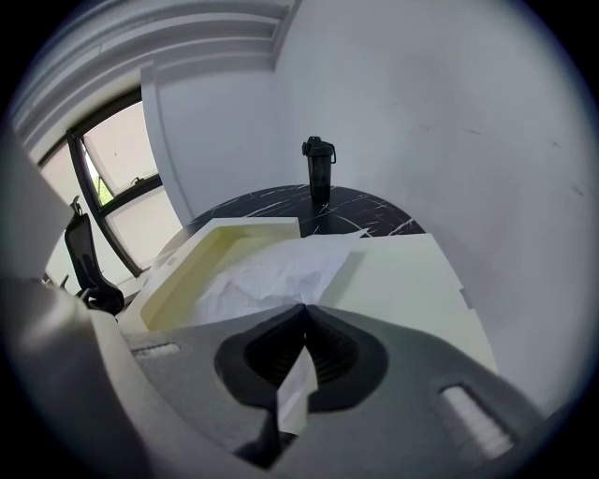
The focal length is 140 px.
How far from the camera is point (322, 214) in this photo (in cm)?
42.4

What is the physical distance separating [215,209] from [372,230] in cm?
61.9

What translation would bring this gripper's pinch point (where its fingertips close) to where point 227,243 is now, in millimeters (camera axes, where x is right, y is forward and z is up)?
(-168, 204, 39)

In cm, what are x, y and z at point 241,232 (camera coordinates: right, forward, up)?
(-14.0, 30.9, 1.2)

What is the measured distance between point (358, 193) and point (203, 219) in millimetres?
642

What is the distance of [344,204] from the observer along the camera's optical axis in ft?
1.54

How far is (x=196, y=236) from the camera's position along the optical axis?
0.28 m

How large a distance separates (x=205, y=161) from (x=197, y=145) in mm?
142

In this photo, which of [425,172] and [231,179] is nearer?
[425,172]

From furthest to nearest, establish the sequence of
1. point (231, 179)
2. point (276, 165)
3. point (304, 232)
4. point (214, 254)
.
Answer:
point (276, 165) > point (231, 179) > point (304, 232) > point (214, 254)

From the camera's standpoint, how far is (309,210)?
1.481ft

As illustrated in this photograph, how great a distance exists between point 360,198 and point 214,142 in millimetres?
1176

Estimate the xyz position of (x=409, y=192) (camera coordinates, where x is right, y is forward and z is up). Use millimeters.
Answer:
(435, 480, 186)

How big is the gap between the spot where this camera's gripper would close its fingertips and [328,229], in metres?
0.27

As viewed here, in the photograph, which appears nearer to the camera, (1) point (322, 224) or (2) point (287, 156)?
(1) point (322, 224)

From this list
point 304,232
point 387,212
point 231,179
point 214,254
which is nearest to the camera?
point 214,254

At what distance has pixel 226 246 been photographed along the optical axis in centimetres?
30.5

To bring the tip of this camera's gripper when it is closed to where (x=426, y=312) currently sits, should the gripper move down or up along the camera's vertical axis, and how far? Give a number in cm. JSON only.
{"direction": "down", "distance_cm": 5.2}

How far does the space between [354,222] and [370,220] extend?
5.0cm

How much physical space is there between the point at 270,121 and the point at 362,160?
96.3 centimetres

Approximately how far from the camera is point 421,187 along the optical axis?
0.43 meters

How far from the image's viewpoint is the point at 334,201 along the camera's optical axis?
0.50m

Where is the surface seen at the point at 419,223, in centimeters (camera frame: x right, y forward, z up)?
(48.3, 48.3, 6.1)

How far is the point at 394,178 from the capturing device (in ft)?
1.68

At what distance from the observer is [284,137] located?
3.554 feet

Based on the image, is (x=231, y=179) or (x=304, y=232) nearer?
(x=304, y=232)

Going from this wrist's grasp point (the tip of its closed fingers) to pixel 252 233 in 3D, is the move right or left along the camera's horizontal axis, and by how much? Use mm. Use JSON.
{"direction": "left", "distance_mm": 105}
